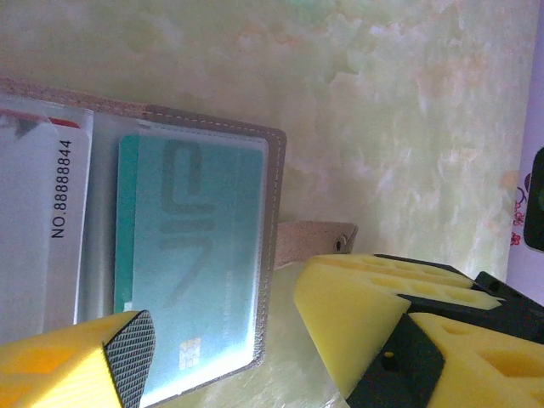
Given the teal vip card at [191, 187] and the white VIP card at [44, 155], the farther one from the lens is the teal vip card.
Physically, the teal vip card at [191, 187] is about 9.5 cm in length.
